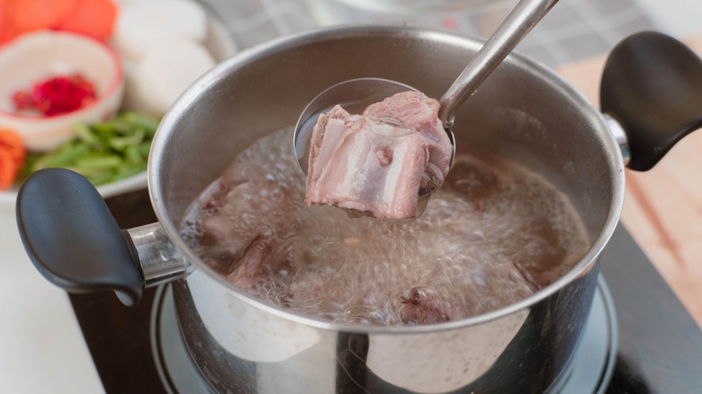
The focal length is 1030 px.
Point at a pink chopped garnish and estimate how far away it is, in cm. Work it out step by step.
Position in the image: (57, 95)
Opposite edges: (14, 102), (94, 89)
Apparent size = √((94 − 14)² + (102 − 89)²) = 81 px
Real size ≈ 5.2 cm
Depth = focal length × real size ÷ apparent size = 1030 × 5.2 ÷ 81 = 66.1 cm
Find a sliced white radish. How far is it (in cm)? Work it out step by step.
Position in the image: (169, 73)
Opposite edges: (139, 101), (201, 45)
Apparent size = √((201 − 139)² + (101 − 45)²) = 84 px
Real size ≈ 5.3 cm
Depth = focal length × real size ÷ apparent size = 1030 × 5.3 ÷ 84 = 65.0 cm
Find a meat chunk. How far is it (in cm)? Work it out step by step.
Position in the image: (379, 156)
Opposite edges: (307, 183), (444, 131)
Apparent size = √((444 − 307)² + (183 − 131)²) = 147 px
Real size ≈ 6.2 cm
Depth = focal length × real size ÷ apparent size = 1030 × 6.2 ÷ 147 = 43.4 cm
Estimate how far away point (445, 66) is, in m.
0.493
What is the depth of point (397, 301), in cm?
44.2
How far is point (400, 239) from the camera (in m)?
0.476
